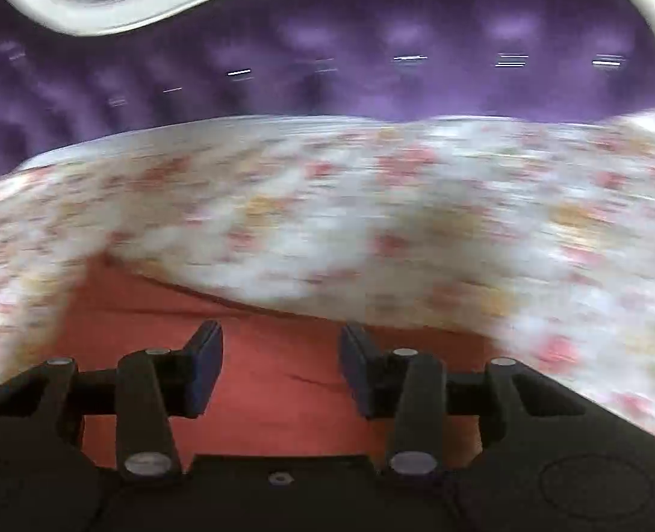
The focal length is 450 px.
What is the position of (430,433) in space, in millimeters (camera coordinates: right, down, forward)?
(17, 27, 68)

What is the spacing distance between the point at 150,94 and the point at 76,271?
26.5cm

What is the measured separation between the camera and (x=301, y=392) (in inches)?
10.49

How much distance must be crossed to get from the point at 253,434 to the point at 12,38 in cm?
65.9

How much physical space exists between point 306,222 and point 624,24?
14.33 inches

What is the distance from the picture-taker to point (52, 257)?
1.336 ft

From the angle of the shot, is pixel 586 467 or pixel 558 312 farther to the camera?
pixel 558 312

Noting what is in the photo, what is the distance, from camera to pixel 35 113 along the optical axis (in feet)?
1.822

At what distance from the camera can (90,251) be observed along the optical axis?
0.399 metres

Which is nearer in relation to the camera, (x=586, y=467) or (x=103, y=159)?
(x=586, y=467)

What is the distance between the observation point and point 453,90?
0.404 meters

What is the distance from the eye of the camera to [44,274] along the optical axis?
1.286 feet

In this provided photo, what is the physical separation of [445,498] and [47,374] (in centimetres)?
7.7

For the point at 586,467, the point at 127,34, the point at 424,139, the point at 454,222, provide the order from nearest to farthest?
the point at 586,467
the point at 454,222
the point at 424,139
the point at 127,34

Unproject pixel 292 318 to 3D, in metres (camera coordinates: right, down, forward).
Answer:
(-0.024, 0.036, 0.305)

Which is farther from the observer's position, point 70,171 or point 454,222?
point 70,171

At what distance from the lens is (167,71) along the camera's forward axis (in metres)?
0.487

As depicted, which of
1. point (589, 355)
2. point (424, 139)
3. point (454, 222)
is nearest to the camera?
point (589, 355)

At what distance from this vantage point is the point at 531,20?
1.097 ft

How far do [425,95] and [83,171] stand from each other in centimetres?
43.0

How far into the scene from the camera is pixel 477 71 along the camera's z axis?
1.264ft

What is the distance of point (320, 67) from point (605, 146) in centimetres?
29.6

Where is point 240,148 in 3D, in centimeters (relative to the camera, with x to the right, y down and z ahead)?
(-9.0, -12.3, 45.2)
